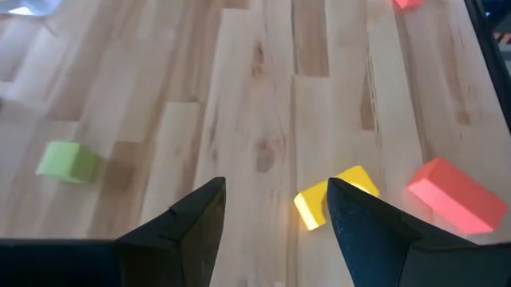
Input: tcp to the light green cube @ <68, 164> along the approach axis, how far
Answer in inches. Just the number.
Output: 4.2
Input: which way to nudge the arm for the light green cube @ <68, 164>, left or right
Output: left
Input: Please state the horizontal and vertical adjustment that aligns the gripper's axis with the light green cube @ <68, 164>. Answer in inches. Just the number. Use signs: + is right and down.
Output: -6.9, 1.4
